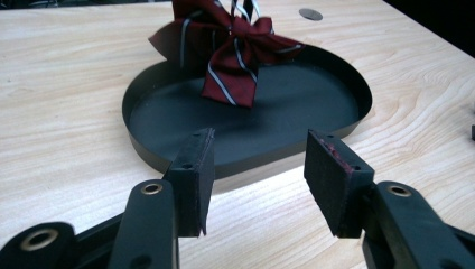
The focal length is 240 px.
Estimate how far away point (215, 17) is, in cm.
21.9
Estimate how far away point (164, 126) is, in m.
0.26
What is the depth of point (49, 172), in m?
0.21
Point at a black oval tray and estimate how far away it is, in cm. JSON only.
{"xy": [314, 93], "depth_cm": 33.3}
